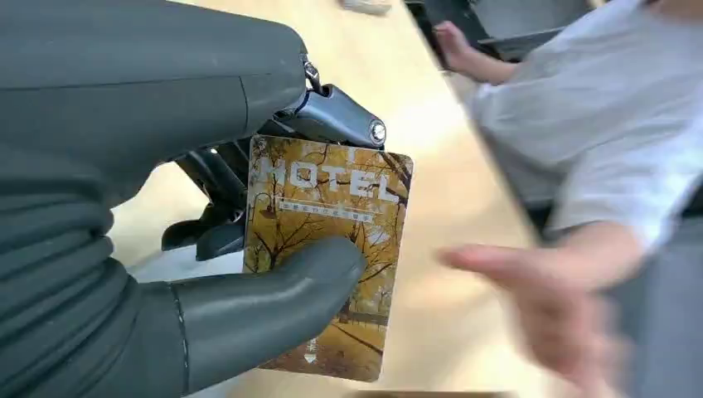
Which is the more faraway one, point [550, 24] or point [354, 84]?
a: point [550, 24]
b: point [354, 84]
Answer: a: point [550, 24]
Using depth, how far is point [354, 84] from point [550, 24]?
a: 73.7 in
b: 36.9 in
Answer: a: 73.7 in
